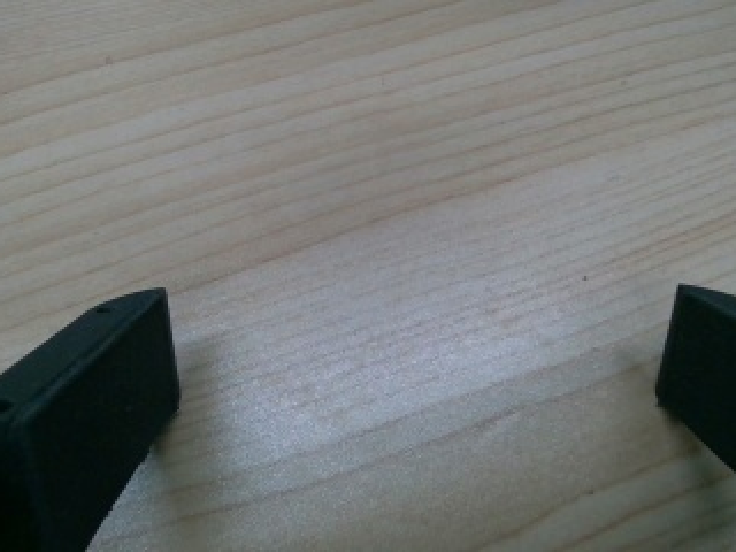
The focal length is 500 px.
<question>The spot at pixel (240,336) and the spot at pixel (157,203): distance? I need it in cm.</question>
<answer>5.4 cm</answer>
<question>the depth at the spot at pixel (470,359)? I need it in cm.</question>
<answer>13.4 cm</answer>
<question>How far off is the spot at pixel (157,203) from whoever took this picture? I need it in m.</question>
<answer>0.157 m</answer>
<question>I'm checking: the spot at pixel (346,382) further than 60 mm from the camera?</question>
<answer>Yes</answer>
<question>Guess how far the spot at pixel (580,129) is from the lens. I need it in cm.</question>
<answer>16.9 cm</answer>
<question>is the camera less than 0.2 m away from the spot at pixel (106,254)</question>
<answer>Yes</answer>
